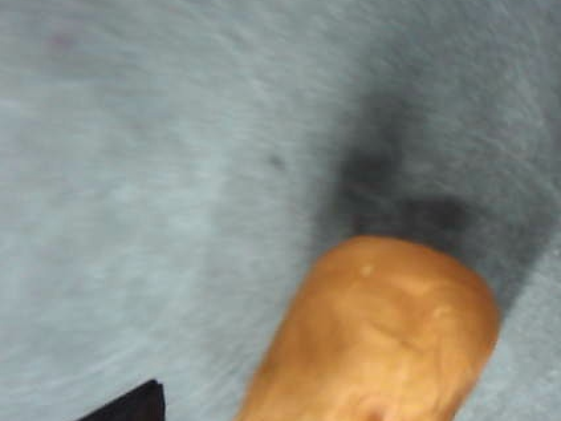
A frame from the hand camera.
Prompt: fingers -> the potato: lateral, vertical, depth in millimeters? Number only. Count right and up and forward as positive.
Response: [-4, 0, 1]

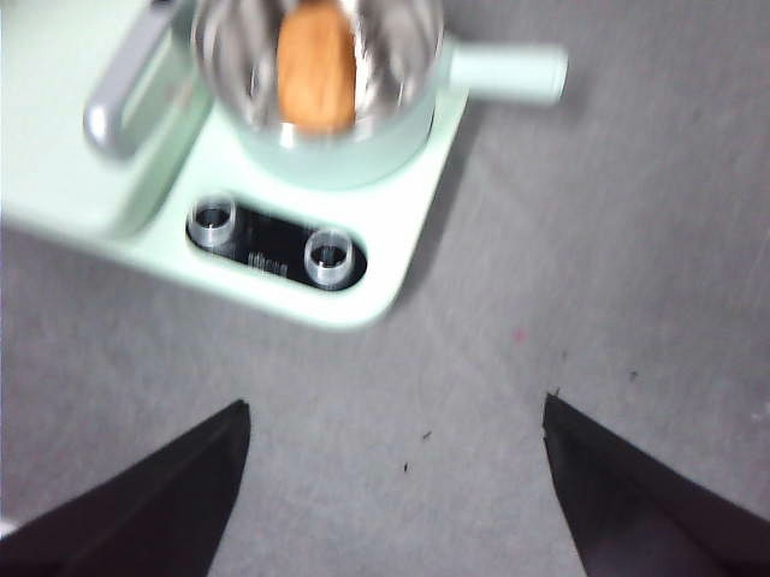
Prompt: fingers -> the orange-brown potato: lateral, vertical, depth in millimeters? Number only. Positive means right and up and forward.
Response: [-49, 77, 258]

